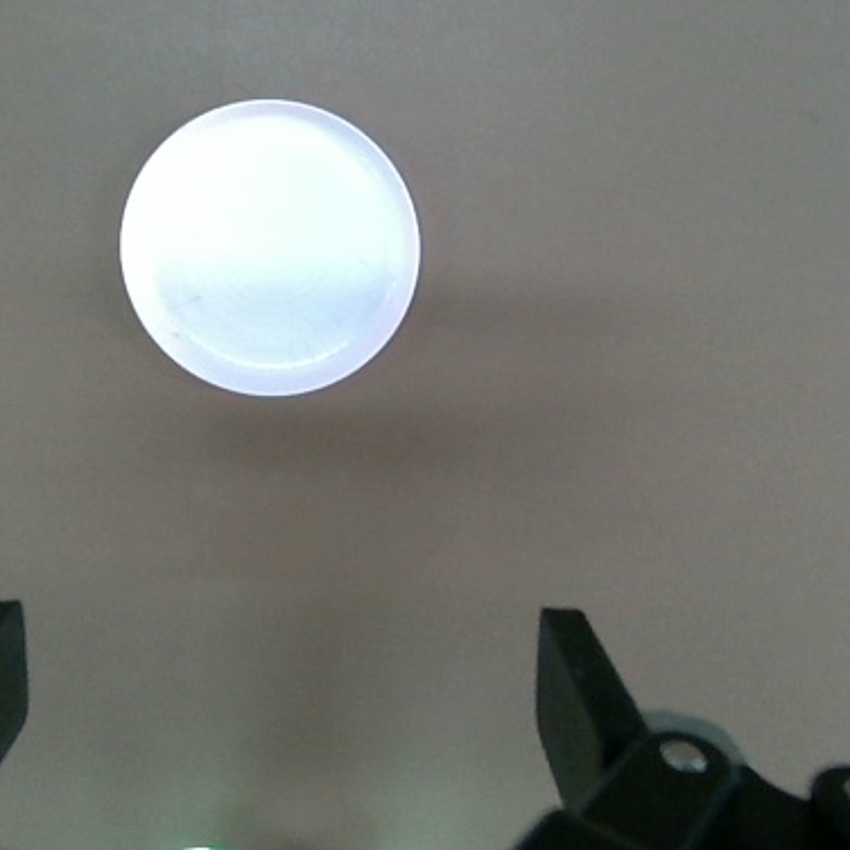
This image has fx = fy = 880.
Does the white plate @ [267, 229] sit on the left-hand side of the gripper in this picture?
Yes
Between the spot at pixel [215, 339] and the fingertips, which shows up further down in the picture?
The fingertips
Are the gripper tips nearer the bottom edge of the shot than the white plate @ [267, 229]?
Yes
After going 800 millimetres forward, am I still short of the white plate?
No
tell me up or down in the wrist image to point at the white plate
Up
